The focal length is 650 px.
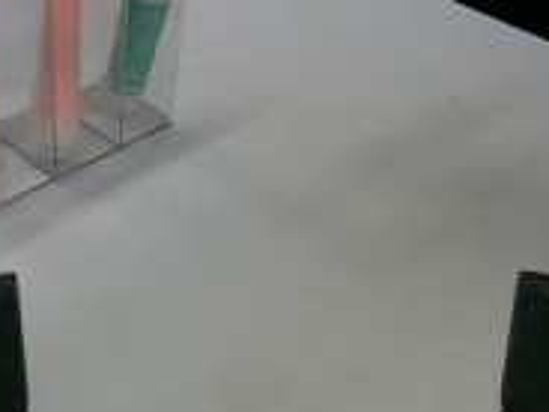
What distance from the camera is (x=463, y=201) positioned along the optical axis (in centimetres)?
36.1

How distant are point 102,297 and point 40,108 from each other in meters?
0.09

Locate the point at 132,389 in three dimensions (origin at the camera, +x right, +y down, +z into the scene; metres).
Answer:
(-0.052, 0.067, 0.227)

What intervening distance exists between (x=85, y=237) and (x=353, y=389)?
133mm

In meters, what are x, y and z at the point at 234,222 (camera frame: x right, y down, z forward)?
(-0.020, 0.008, 0.312)

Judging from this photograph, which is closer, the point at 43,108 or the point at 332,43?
the point at 43,108

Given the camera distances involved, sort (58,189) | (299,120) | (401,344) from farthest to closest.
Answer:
1. (299,120)
2. (58,189)
3. (401,344)

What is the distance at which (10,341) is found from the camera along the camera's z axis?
8.9 cm

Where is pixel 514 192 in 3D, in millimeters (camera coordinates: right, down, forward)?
(133, -7, 377)

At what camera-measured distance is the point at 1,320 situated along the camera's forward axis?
8.7 cm

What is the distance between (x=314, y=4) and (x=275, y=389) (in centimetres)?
37.9

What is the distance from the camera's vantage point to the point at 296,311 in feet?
0.90

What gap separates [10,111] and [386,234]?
183mm

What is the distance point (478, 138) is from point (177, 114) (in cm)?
18.6

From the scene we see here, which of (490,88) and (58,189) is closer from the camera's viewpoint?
(58,189)

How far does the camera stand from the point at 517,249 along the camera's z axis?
1.105ft

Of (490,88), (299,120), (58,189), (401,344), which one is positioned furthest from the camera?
(490,88)

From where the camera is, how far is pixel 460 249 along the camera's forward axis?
32.8 cm

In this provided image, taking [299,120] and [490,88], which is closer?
[299,120]

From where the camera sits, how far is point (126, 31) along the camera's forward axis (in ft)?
0.97

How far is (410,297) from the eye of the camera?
294mm

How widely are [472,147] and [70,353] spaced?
27.6 cm

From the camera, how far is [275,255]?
0.30 metres
